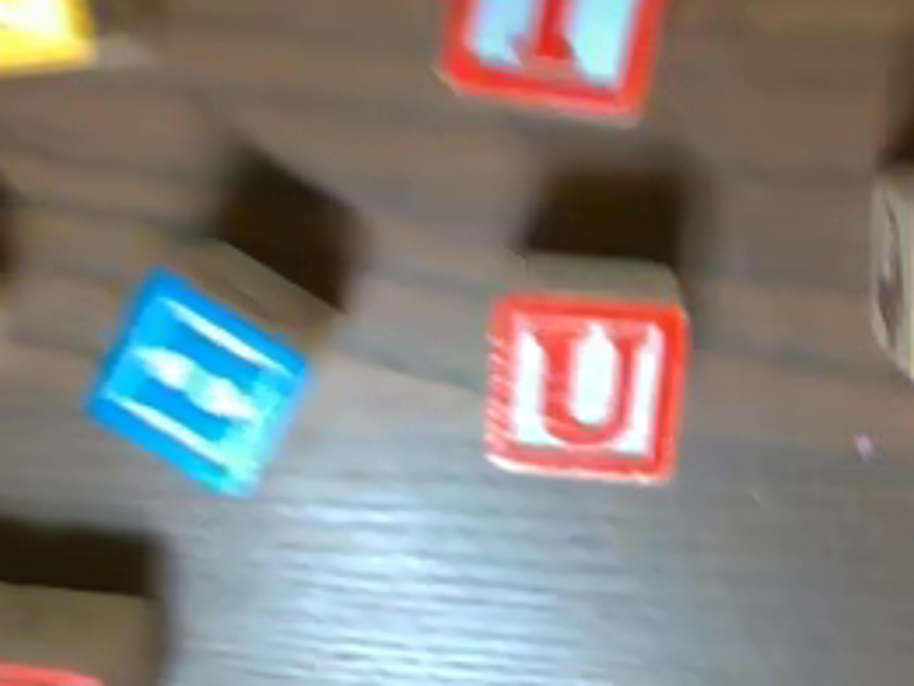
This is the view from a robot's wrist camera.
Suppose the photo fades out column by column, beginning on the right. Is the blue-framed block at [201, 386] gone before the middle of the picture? no
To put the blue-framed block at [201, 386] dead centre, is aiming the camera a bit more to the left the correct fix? yes
